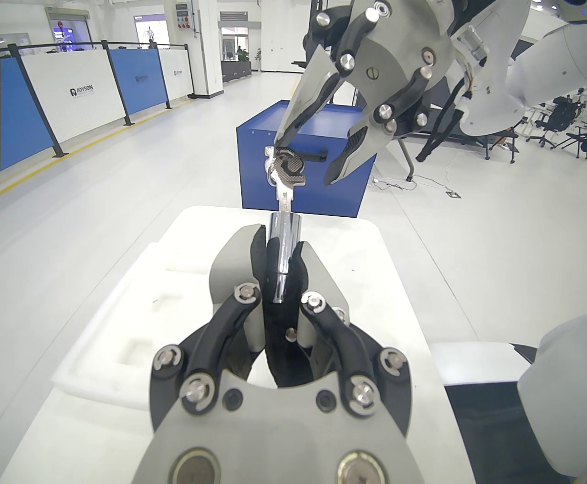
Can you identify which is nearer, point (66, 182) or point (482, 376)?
point (482, 376)

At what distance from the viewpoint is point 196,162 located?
7.964ft

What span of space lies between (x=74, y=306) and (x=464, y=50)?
5.113ft

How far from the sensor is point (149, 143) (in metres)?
2.841

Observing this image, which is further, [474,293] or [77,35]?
[77,35]

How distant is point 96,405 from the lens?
285 mm

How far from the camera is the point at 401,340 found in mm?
387

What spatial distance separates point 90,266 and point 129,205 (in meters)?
0.677

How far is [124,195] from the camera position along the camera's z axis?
1.852 meters

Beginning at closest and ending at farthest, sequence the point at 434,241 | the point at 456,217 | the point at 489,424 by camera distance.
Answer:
the point at 489,424, the point at 434,241, the point at 456,217

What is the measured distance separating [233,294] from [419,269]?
1.592m

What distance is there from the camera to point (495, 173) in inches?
106.34

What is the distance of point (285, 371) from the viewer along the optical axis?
0.107 meters

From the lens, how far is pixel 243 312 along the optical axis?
8.3 cm

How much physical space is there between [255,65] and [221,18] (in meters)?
1.372

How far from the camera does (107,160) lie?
2.408m

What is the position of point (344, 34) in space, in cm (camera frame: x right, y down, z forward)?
(3.6, -12.0, 11.7)

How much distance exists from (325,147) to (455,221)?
1810 millimetres

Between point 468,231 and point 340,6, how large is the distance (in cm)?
219.0

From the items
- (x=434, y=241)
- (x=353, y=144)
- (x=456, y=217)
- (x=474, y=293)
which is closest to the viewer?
(x=353, y=144)

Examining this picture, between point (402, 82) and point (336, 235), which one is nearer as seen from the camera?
point (402, 82)

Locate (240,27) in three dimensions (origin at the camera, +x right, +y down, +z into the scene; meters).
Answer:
(-1.062, -5.785, 5.473)

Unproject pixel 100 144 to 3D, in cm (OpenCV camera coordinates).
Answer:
(-242.7, -136.0, 280.2)
